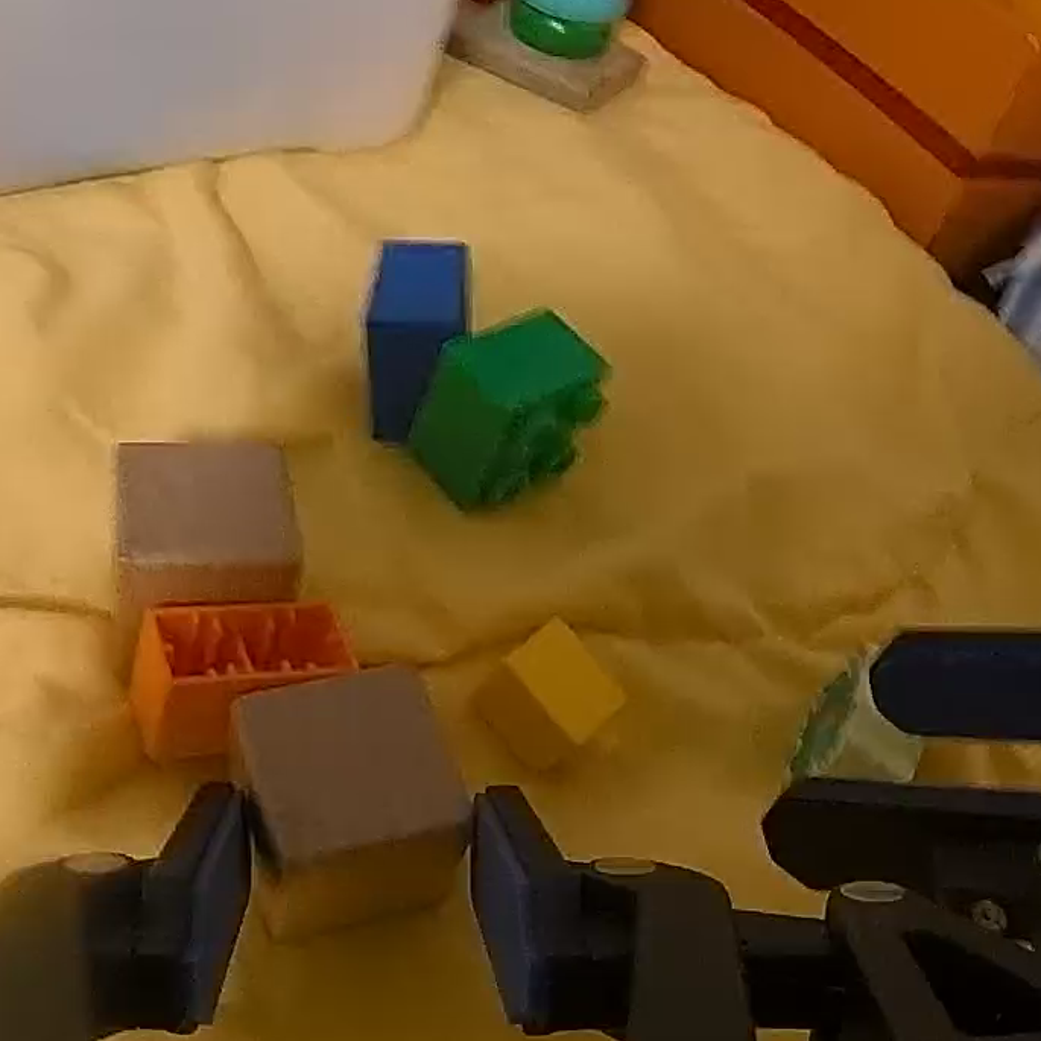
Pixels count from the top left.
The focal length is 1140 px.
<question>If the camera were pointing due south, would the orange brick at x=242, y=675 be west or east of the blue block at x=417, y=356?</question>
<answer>East.</answer>
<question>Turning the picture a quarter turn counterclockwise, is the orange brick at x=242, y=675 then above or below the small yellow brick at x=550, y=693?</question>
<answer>Below.</answer>
